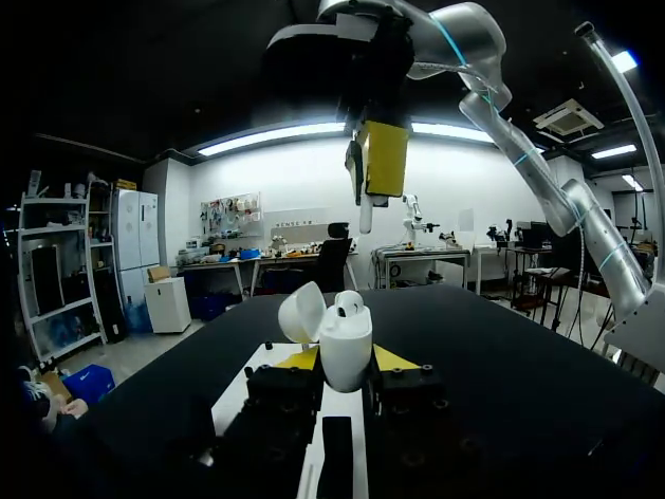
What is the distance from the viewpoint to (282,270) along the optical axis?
2.52 meters

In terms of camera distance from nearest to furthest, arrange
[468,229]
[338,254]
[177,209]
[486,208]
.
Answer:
[338,254], [468,229], [486,208], [177,209]

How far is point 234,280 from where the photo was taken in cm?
308.5

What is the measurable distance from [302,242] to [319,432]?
299.7cm

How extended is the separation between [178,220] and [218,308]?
173.9 centimetres

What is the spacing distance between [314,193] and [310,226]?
0.47 m

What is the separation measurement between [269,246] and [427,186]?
2.43 meters

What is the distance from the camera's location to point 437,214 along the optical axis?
9.530 ft

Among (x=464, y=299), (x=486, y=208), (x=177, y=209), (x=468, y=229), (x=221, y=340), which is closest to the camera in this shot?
(x=221, y=340)

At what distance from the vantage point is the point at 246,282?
3.03 metres

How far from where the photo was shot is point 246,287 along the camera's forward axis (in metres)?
3.01

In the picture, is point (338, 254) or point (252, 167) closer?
point (338, 254)

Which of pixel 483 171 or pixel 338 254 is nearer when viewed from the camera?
pixel 338 254

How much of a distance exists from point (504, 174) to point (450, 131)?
50.30 inches

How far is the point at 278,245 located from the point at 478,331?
2959 millimetres

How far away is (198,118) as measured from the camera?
266.1cm

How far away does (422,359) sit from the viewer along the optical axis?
0.870 ft

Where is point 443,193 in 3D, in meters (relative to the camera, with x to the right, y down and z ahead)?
(1.594, -0.832, 2.893)

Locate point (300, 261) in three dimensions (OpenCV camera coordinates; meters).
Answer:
(-0.370, 0.140, 2.586)

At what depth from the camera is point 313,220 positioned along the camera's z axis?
3105 mm

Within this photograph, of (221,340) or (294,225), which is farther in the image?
(294,225)

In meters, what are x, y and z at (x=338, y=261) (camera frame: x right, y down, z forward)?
(0.061, 0.117, 2.148)

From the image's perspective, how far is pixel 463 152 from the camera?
2.85m
